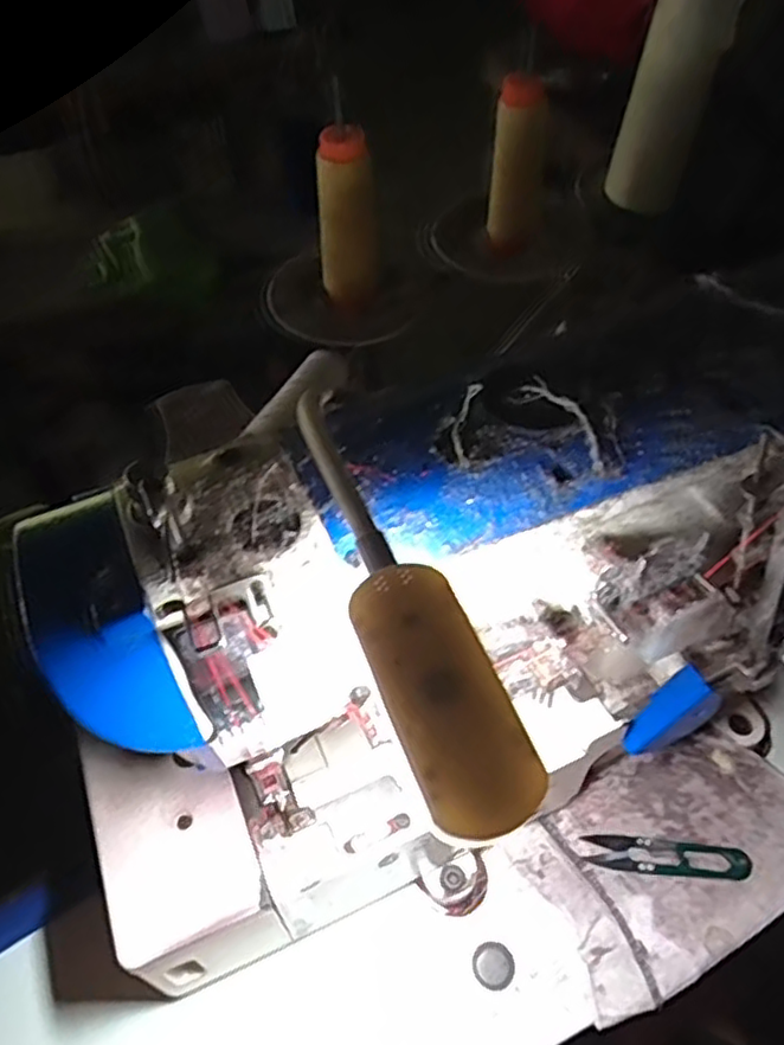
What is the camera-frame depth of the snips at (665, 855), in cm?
48.4
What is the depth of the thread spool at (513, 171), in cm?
53.1
